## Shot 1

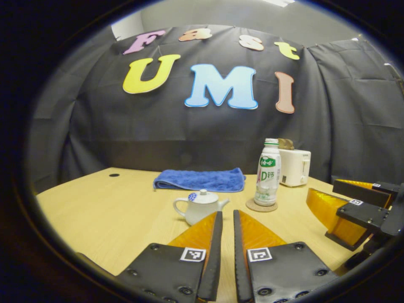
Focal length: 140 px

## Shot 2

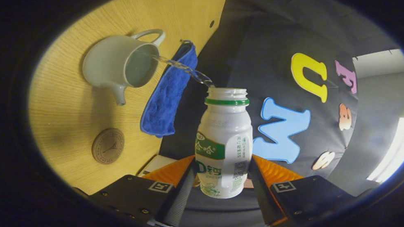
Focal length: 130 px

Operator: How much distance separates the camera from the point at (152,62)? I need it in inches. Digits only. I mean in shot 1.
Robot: 25.6
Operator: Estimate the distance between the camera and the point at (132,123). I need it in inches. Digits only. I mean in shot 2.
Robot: 11.1
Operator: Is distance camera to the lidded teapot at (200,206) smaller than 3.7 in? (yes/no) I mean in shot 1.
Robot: no
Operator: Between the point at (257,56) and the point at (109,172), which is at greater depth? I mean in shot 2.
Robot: point at (257,56)
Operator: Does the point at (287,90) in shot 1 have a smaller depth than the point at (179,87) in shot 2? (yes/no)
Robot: no
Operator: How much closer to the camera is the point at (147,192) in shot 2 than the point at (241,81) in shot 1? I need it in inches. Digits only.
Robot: 22.7
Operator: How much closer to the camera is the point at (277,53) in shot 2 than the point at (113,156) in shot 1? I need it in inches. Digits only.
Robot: 5.2
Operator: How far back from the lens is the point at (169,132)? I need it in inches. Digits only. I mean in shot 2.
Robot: 18.4
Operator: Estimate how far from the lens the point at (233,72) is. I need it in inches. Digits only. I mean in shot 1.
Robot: 25.3
